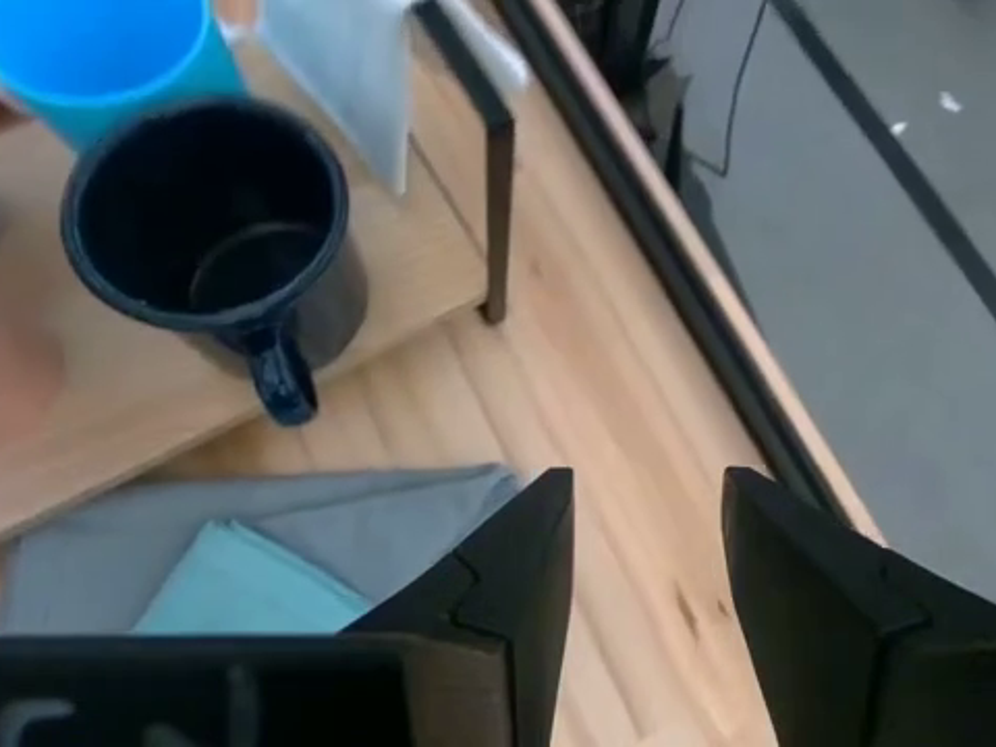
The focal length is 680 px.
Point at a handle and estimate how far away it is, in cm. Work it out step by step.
Position in the image: (279, 370)
Edge pixels: (262, 338), (303, 422)
Size in pixels = sqrt((303 - 262)^2 + (422 - 338)^2) = 93 px
True size ≈ 3.7 cm
Depth = focal length * true size / size in pixels = 680 * 3.7 / 93 = 27.1 cm
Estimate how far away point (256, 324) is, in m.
0.26
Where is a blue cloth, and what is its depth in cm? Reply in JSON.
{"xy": [241, 588], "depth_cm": 32.2}
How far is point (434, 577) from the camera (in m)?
0.07
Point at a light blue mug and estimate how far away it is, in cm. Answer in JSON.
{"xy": [94, 61], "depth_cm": 29.7}
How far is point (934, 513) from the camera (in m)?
1.33
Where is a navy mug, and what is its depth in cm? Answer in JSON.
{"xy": [210, 250], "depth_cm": 33.8}
